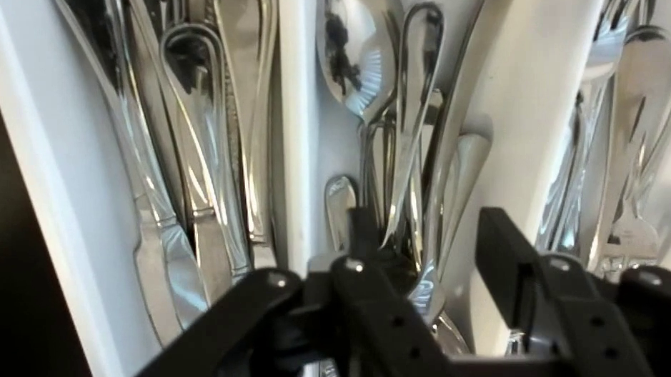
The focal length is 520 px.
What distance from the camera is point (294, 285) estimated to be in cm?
12.1

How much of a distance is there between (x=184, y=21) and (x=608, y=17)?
15.4 centimetres

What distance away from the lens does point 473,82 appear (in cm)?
21.0

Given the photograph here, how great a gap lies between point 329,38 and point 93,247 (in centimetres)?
12.8

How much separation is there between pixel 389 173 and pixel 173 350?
143 mm

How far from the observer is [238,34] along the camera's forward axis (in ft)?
0.614

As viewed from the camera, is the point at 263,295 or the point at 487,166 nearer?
the point at 263,295

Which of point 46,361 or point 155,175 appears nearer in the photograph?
point 155,175

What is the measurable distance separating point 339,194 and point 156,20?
0.331 ft

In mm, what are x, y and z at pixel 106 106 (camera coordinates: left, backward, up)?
(92, -210, 33)

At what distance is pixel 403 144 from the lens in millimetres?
217

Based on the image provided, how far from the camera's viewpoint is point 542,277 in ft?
0.405

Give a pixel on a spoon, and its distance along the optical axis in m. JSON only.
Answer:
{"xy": [352, 37], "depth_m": 0.196}

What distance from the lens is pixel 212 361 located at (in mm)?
93

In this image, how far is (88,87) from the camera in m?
0.197

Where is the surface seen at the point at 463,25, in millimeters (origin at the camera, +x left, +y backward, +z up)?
(-49, -204, 63)

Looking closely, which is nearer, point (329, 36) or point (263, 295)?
point (263, 295)

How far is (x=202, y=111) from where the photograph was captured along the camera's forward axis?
0.200 meters
